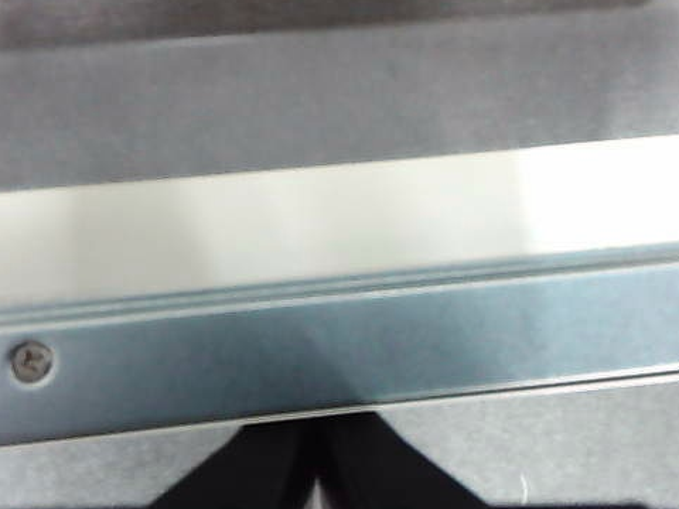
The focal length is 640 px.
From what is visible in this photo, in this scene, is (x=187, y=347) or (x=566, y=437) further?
(x=566, y=437)

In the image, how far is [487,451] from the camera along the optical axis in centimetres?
20.0

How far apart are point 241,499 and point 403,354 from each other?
3.6 centimetres

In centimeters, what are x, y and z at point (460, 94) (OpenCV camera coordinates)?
(3.4, -4.5, 18.1)

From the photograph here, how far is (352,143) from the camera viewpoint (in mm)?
180

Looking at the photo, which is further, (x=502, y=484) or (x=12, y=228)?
(x=502, y=484)

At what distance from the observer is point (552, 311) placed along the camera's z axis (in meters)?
0.11

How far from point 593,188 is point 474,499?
0.241 feet

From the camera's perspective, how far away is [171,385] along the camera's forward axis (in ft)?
0.32

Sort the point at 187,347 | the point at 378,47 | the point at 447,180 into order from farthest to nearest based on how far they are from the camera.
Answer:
1. the point at 378,47
2. the point at 447,180
3. the point at 187,347

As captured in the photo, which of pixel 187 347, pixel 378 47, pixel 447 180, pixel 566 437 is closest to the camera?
pixel 187 347

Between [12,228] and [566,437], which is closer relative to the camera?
[12,228]

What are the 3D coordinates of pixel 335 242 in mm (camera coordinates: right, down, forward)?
(-1, -2, 120)

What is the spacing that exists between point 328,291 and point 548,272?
0.123 feet

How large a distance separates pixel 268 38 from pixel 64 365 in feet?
0.36

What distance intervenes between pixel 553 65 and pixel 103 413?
0.15 m

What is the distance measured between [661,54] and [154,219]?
15.0cm

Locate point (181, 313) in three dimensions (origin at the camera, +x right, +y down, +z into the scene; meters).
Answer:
(-0.025, 0.009, 0.100)

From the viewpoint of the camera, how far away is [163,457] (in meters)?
0.19

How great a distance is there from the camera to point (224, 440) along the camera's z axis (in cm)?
18.7

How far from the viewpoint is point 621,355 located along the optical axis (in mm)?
107

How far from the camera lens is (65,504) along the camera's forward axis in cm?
18.3

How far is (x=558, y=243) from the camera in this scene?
124 mm
